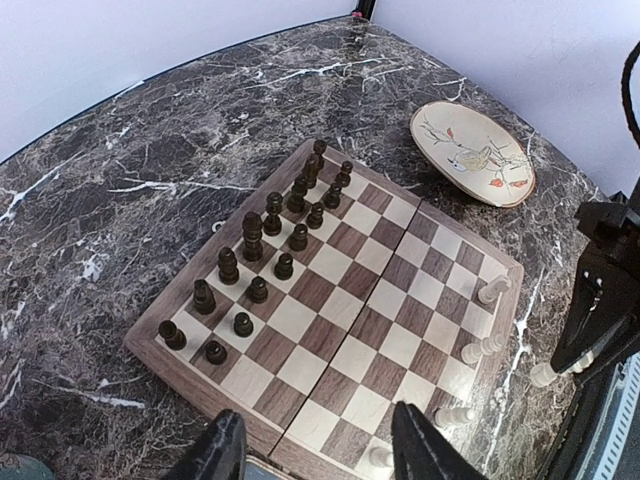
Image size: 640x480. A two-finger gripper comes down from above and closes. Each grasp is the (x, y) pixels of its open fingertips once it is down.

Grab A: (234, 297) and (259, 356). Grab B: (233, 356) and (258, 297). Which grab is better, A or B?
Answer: A

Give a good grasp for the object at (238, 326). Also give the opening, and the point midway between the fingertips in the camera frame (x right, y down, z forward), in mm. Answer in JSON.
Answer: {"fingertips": [[218, 328], [268, 327]], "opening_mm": 38, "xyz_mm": [-51, 66, 252]}

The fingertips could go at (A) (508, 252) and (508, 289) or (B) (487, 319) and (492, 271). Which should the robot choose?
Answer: B

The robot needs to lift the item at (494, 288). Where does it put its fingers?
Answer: [[478, 278], [499, 309]]

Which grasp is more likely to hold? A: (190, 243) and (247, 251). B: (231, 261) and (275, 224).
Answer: B

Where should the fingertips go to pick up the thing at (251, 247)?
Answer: [[224, 226], [281, 254]]

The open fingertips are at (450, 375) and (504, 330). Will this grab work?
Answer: Yes

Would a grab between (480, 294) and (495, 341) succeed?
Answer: No

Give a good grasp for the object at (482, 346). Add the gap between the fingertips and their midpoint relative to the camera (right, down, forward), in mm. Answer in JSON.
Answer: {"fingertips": [[473, 331], [484, 371]], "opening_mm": 37, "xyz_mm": [148, 97, 268]}

